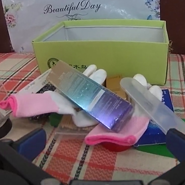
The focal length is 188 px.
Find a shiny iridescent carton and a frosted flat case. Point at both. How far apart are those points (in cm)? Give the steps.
Shiny iridescent carton: pixel (90, 99), depth ≈ 23.7 cm
Frosted flat case: pixel (152, 105), depth ≈ 22.9 cm
Difference across the image ≈ 7.9 cm
Depth difference = 23.7 - 22.9 = 0.8 cm
Total distance = sqrt(difference across the image^2 + depth difference^2) = sqrt(7.9^2 + 0.8^2) = 7.9 cm
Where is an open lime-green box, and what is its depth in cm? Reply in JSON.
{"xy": [102, 54], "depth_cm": 34.3}
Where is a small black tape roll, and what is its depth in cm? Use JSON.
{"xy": [1, 124], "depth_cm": 26.4}
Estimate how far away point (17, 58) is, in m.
0.532
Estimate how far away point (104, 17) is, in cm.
47.8
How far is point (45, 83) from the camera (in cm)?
30.8
